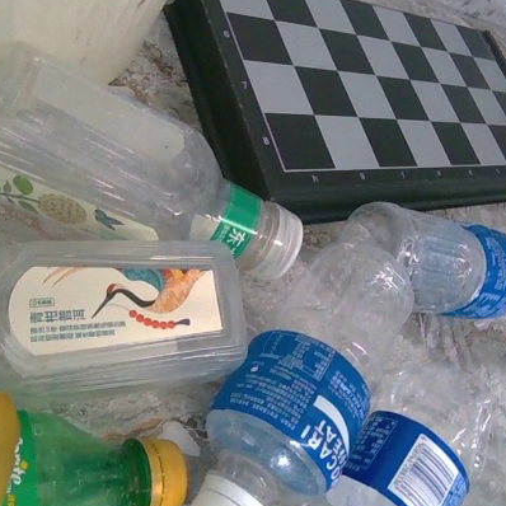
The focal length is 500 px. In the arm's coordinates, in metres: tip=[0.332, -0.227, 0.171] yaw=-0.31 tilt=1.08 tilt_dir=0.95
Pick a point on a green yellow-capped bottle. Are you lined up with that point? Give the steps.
Green yellow-capped bottle: pixel (79, 490)
Going straight down, the gripper lands at: (106, 473)
Error right in the picture: about -0.010 m
Error up in the picture: about -0.006 m
Picture right, in the arm's axes = (cos(yaw), sin(yaw)) = (cos(-0.31), sin(-0.31)) = (0.952, -0.305)
Picture up, in the arm's axes = (-sin(yaw), cos(yaw)) = (0.305, 0.952)
Move = error right * picture right + error up * picture up = -0.010 * (0.952, -0.305) + (-0.006) * (0.305, 0.952) = (-0.011, -0.003) m
Target = tip + move = (0.332, -0.227) + (-0.011, -0.003) = (0.321, -0.230) m
Length of the move = sqrt((-0.011)^2 + (-0.003)^2) = 0.011 m
Lined up (within 0.02 m)? 0.011 < 0.02, so yes
